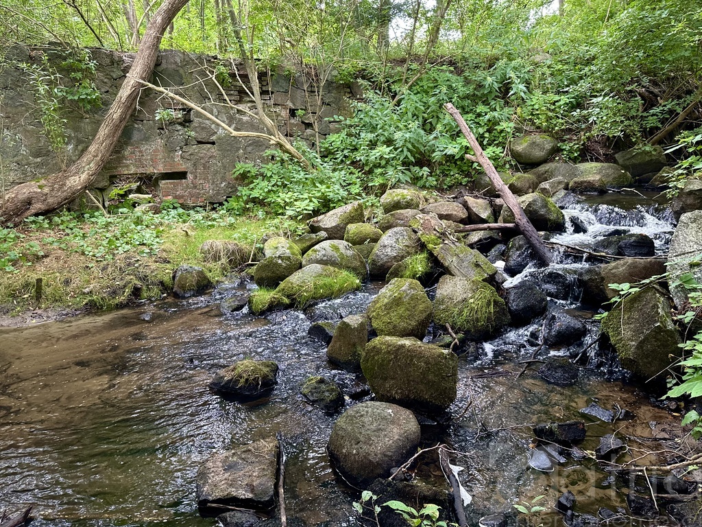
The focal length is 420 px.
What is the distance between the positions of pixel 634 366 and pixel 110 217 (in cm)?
784

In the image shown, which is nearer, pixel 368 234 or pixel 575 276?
pixel 575 276

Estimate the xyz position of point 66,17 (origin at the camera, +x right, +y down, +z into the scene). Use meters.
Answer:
(-5.28, -4.55, 7.87)

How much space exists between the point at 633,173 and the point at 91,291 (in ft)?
30.9

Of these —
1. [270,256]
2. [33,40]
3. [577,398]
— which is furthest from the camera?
[33,40]

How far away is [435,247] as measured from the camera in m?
5.79

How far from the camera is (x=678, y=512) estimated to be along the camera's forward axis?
88.7 inches

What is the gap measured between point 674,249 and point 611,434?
5.90 ft

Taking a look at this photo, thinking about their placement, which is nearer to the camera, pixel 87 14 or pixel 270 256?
pixel 270 256

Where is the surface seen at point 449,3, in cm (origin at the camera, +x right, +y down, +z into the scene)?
(216, -571, 933)

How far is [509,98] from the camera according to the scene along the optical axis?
9695 mm

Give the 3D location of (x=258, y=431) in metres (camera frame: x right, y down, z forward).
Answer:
(-0.69, 1.27, 3.20)

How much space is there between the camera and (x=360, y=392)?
354 centimetres

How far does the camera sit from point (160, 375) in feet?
13.1

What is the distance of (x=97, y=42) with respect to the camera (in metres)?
9.03

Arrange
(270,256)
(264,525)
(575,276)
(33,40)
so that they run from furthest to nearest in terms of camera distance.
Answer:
1. (33,40)
2. (270,256)
3. (575,276)
4. (264,525)

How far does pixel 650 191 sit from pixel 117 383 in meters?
8.56

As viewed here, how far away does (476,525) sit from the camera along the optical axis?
2311 millimetres

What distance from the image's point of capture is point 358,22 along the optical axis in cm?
962

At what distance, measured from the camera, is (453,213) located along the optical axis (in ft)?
22.2

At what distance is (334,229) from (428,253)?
1.75m

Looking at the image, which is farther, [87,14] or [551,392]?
[87,14]

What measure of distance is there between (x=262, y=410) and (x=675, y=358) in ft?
10.5
